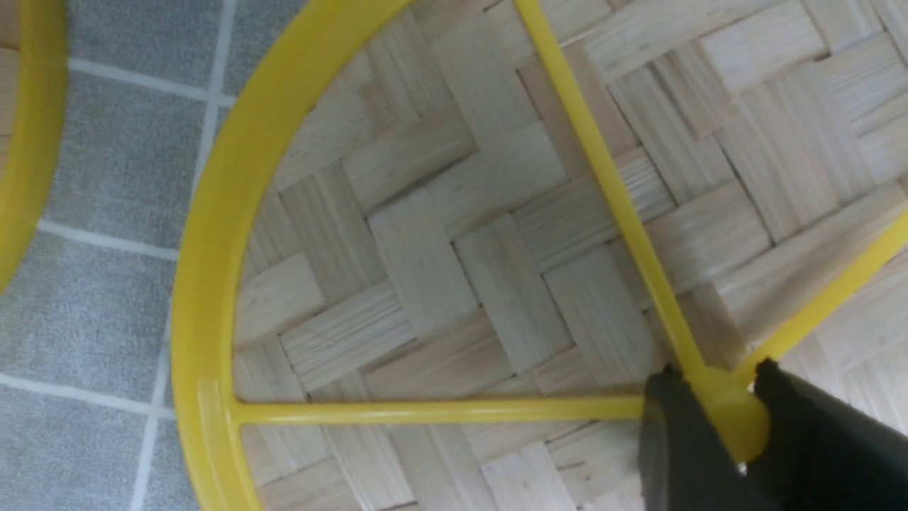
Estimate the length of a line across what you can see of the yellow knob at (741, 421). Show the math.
Physical size ≈ 1.6 cm
Edge pixels: (710, 368), (760, 453)
Size in the image = √((760 − 710)² + (453 − 368)²) = 99 px
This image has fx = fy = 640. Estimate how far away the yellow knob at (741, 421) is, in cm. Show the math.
Depth = focal length × physical size ÷ size in the image = 640 × 1.6 ÷ 99 = 10.3 cm
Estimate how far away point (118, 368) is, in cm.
17.2
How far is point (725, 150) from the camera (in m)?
0.133
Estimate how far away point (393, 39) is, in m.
0.140
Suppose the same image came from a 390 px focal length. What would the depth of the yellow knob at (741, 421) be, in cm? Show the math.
Depth = focal length × physical size ÷ size in the image = 390 × 1.6 ÷ 99 = 6.3 cm
